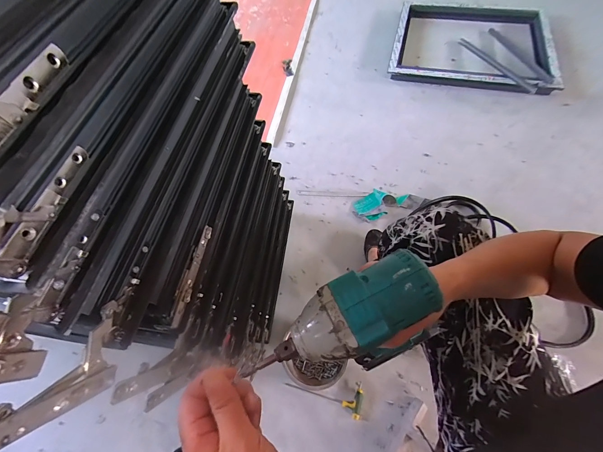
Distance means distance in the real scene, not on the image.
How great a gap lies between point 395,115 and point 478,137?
1.155ft

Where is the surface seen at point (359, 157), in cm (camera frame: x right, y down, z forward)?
(24.6, -29.0, 117.5)

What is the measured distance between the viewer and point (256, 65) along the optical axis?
158.5 cm

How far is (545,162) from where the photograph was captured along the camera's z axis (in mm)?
1040

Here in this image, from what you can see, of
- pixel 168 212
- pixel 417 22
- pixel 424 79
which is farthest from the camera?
pixel 417 22

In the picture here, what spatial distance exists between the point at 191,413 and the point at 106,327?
5.07 inches

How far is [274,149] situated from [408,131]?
586mm

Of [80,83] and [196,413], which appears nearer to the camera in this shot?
[80,83]

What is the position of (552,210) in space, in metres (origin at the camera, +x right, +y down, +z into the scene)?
(0.884, -0.054, 0.981)

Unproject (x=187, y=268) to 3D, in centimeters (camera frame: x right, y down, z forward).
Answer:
(-15.5, 5.7, 37.8)

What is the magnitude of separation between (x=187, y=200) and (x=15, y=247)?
8.28 inches

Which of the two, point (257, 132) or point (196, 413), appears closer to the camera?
point (196, 413)

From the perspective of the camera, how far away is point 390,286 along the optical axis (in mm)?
210

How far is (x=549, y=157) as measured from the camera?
3.429 ft

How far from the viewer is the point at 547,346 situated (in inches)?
30.18

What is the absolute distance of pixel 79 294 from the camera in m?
0.25

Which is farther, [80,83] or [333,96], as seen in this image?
[333,96]

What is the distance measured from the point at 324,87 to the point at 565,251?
132.7 cm

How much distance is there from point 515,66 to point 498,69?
0.232 feet

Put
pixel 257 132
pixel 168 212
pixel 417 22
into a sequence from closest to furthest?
1. pixel 168 212
2. pixel 257 132
3. pixel 417 22

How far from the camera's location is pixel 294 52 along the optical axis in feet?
5.09

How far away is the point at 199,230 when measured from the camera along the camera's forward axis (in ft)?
1.32

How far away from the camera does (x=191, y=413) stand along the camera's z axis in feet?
0.74
